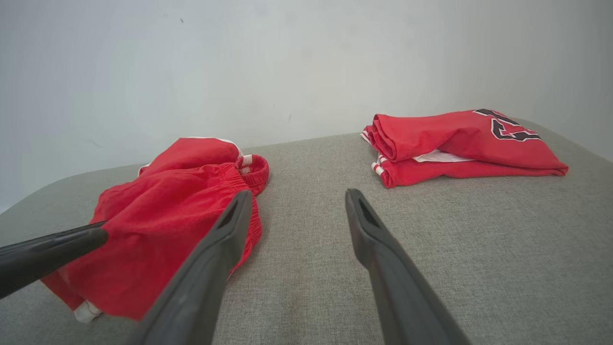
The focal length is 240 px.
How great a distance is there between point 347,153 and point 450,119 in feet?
0.476

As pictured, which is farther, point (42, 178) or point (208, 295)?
point (42, 178)

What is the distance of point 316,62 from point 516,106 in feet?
1.532

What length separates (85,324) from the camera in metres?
0.186

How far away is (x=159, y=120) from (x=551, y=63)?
0.898m

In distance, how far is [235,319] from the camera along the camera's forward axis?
17.3 cm

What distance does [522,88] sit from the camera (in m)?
0.497

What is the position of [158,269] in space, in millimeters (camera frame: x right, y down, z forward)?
(-100, 68, 157)

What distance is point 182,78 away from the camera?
530 millimetres

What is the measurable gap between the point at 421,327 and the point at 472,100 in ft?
2.004

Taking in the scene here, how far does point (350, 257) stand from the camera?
0.199 metres

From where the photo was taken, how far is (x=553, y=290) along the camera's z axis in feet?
0.496

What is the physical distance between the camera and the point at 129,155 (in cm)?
63.9

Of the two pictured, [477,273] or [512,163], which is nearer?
[477,273]

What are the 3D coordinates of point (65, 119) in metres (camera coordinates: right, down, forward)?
(-0.639, -0.135, 0.597)

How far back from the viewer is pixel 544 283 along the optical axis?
0.156m

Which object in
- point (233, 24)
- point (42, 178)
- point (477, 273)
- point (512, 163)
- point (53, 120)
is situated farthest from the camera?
point (42, 178)

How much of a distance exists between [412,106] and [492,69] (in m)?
0.174

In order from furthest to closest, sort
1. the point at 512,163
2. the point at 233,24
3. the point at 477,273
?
the point at 233,24 → the point at 512,163 → the point at 477,273

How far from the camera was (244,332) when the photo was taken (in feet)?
0.542

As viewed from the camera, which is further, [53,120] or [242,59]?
[53,120]

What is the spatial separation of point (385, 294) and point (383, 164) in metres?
0.224

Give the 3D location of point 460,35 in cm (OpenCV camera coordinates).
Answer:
(31.0, -26.9, 45.4)
